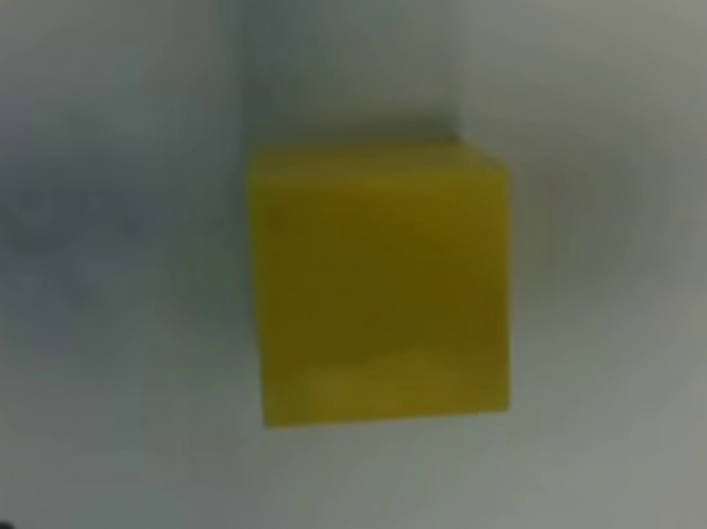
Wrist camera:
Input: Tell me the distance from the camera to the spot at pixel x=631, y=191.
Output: about 21.0 centimetres
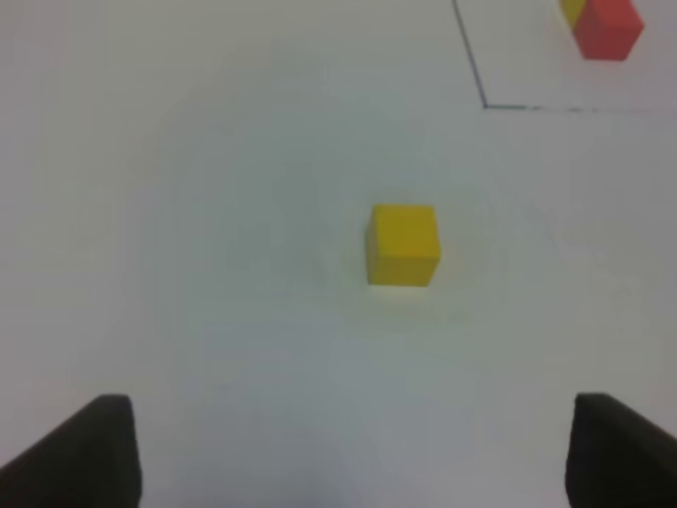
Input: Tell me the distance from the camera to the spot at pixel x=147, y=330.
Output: about 38.0 centimetres
